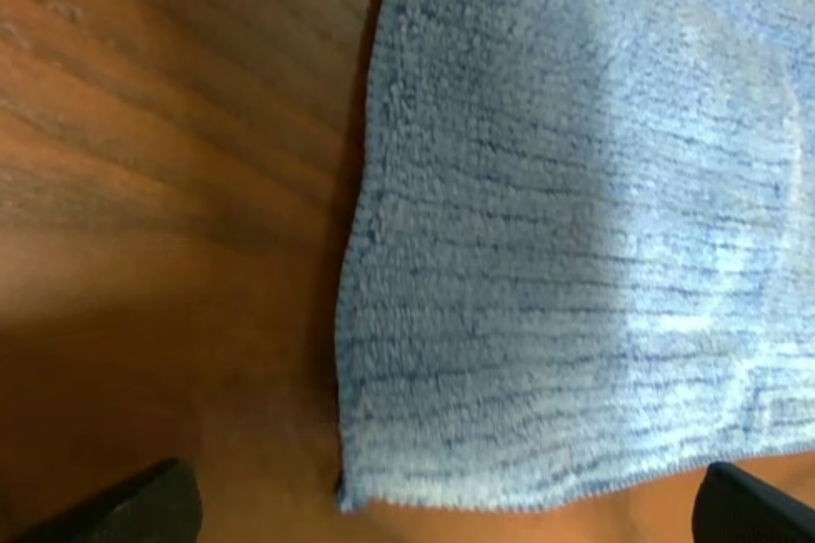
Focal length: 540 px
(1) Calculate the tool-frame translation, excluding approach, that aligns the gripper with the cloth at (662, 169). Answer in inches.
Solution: 2.5in right; 1.4in up
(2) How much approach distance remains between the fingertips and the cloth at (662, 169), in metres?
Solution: ~0.087m
